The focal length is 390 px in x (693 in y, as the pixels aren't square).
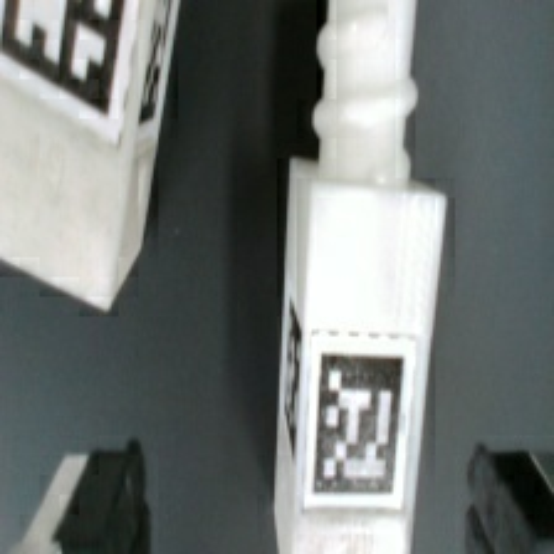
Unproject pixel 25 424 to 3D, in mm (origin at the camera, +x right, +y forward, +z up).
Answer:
(-73, 112, -24)

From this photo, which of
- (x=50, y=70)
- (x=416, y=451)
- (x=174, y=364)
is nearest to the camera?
(x=50, y=70)

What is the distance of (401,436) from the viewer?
0.301ft

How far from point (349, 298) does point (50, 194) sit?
61 millimetres

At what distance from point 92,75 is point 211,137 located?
37mm

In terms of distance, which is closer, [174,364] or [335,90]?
[335,90]

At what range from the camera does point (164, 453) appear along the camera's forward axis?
119 millimetres

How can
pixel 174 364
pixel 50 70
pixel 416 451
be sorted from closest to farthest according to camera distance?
pixel 50 70
pixel 416 451
pixel 174 364

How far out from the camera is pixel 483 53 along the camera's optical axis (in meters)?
0.113

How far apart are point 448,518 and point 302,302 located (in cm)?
8.5

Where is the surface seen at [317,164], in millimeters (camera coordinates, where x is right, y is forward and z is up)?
(10, 104, 16)

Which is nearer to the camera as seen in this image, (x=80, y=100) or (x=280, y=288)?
(x=80, y=100)

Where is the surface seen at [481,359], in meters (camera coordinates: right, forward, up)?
(0.066, 0.128, -0.016)

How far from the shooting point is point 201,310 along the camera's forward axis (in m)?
0.114

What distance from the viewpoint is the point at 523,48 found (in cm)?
11.4

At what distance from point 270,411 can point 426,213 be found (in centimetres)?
6.0

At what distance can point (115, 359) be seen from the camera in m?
0.112

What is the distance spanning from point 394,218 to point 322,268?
16mm

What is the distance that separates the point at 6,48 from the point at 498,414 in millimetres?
146

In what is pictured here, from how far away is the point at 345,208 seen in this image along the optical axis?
82 millimetres

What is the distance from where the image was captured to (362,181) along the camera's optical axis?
8.5 centimetres

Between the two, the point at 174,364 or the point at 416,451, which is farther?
the point at 174,364

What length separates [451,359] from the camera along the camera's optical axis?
127mm
